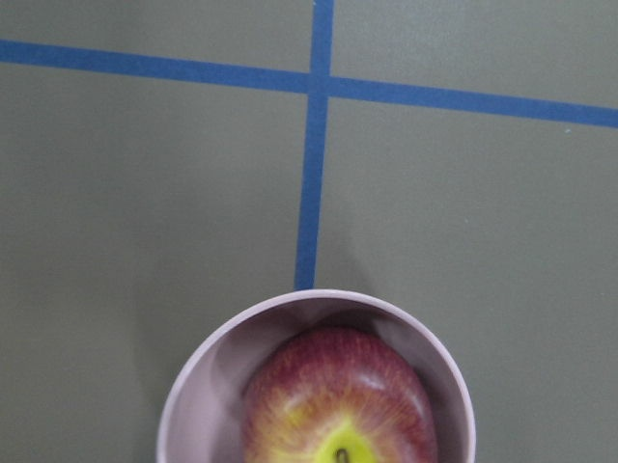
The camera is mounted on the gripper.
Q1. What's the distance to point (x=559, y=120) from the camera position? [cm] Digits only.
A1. 23.2

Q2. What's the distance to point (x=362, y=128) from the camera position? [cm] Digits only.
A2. 22.2

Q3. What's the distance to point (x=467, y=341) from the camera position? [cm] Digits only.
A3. 23.0

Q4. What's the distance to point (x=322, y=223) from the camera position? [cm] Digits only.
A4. 22.1

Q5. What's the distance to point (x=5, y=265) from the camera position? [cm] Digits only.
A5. 20.7

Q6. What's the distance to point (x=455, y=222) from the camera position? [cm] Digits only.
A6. 22.8

